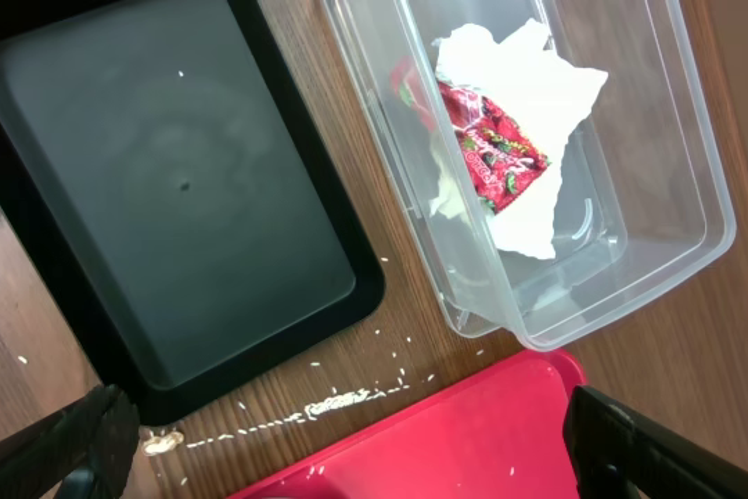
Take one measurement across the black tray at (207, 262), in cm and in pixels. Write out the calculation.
Actual size ~ 20.5 cm
Edge pixels: (15, 232), (292, 80)
Size in the image = sqrt((292 - 15)**2 + (232 - 80)**2) = 316 px
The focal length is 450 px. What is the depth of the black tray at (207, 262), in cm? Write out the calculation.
Distance = focal length * actual size / size in the image = 450 * 20.5 / 316 = 29.2 cm
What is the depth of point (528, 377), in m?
0.39
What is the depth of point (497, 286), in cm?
26.0
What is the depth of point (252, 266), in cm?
32.4
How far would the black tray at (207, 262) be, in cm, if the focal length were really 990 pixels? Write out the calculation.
Distance = focal length * actual size / size in the image = 990 * 20.5 / 316 = 64.2 cm
